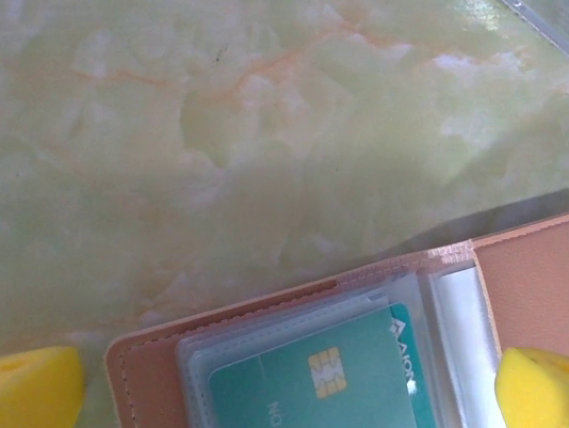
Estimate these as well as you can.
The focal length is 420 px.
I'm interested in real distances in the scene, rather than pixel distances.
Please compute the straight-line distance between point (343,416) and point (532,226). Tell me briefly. Straight line: 84mm.
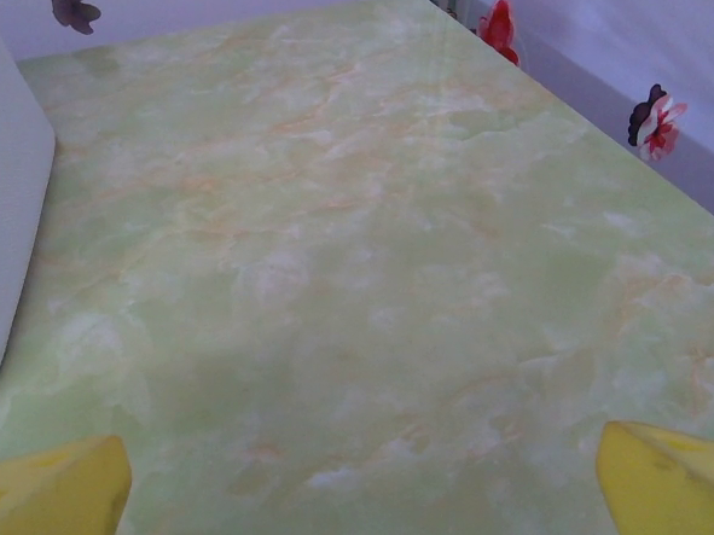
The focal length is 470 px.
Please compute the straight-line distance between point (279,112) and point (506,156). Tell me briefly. Straight line: 139mm.
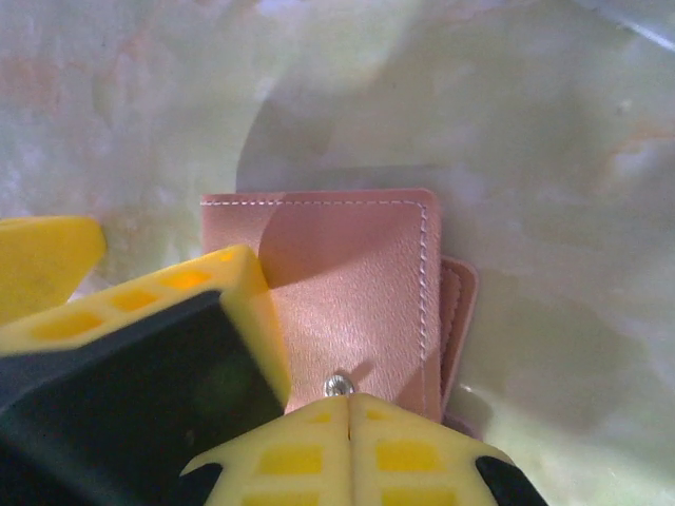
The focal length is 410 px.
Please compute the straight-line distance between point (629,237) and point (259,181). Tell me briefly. Straight line: 93mm.
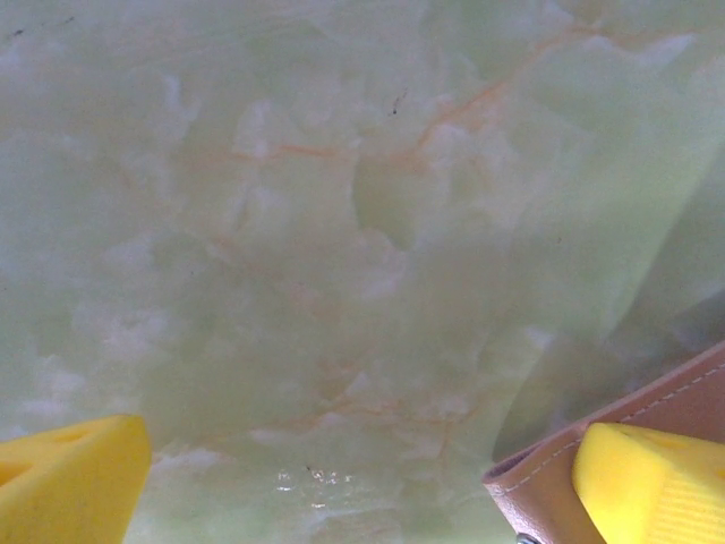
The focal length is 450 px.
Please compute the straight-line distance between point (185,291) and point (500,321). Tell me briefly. Straight line: 69mm.
